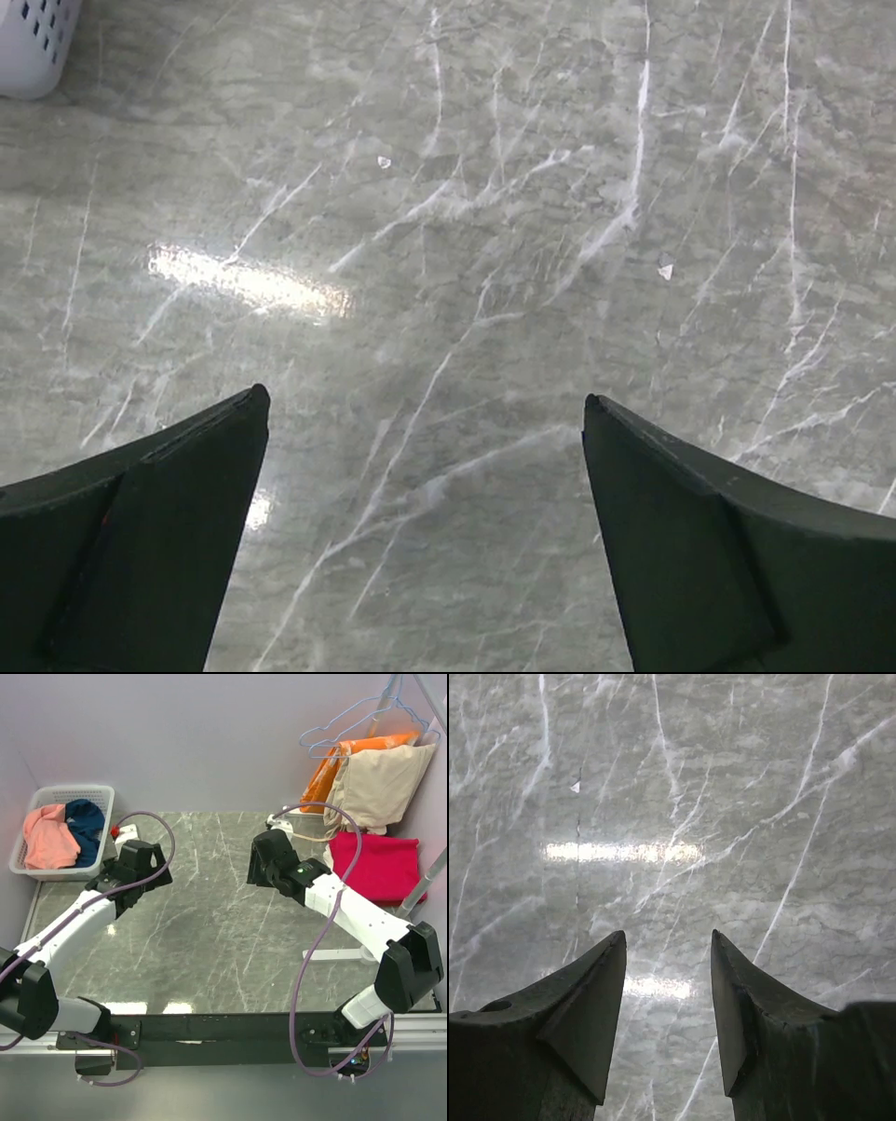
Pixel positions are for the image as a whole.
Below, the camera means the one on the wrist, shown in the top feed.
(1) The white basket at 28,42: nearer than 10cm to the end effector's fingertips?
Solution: no
